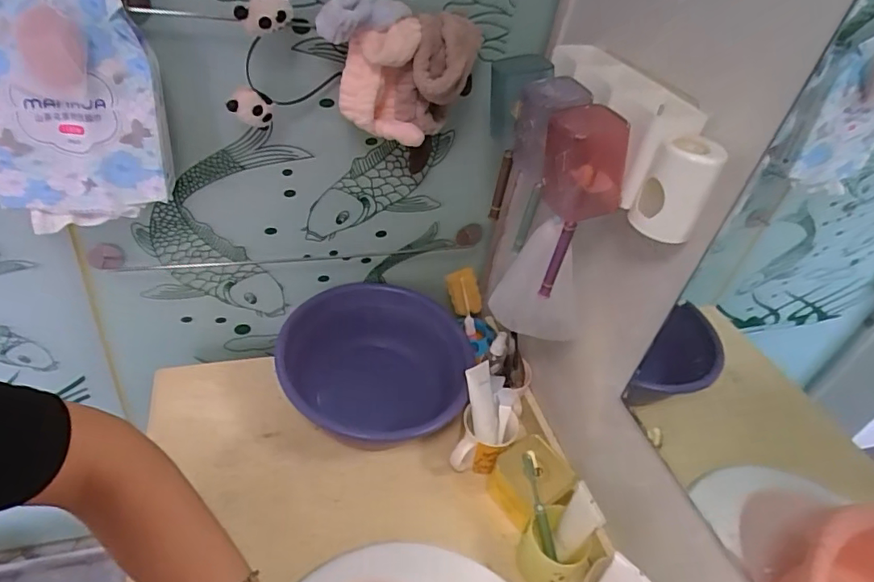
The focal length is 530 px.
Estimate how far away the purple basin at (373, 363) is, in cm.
92.9
